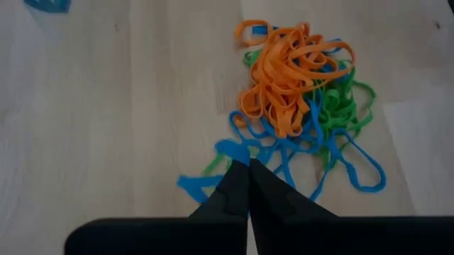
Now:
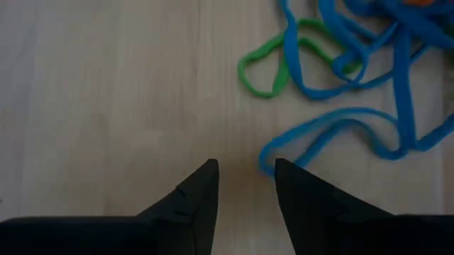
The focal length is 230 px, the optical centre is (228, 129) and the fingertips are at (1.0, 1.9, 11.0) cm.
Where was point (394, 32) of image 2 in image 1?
[279, 143]
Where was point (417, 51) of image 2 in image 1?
[291, 154]
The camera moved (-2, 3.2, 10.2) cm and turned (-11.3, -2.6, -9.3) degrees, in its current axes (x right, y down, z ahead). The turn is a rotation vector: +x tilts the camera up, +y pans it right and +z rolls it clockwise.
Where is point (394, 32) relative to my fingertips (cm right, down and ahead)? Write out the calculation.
Same point in image 1: (279, 143)
Lens distortion: small
Corrected for the turn = (279, 143) rotated by (11.3, 2.6, 9.3) degrees = (291, 107)
Shift in x = 291 − 394 = -103 px
Pixels from centre = 291 − 228 = 63 px
Depth = (focal length × move right − pixels from centre × move ahead) / shift = (230 × (-2) − 63 × 10.2) / (-103) = (-460 − 642.6) / (-103) = -1102.6 / (-103) = 10.7 cm
Right of the camera = (x − centre x) × depth / focal length = (394 − 228) × 10.7 / 230 = 7.7 cm
Down from the camera = (y − centre y) × depth / focal length = (32 − 129) × 10.7 / 230 = -4.5 cm
From the fingertips = (right, down, depth) − fingertips = (7.7, -4.5, 10.7) − (1.0, 1.9, 11.0) = (6.7, -6.4, -0.3) cm
Between the fingers? no
